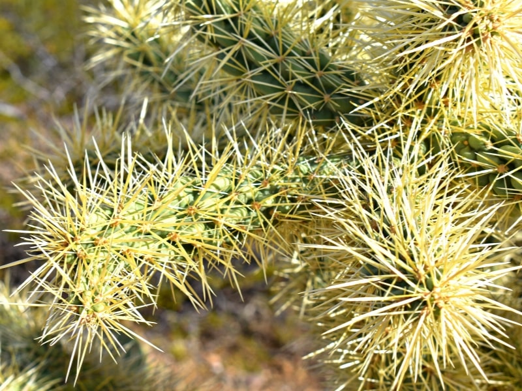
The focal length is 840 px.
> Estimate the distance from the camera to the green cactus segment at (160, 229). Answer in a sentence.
I'd estimate 34.4 centimeters.
